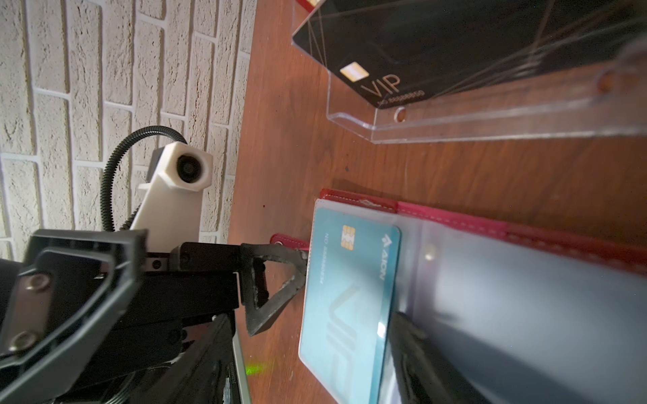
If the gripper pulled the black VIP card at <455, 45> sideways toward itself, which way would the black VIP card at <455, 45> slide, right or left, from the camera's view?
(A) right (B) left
B
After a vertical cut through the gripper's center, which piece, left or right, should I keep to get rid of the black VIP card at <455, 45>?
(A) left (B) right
A
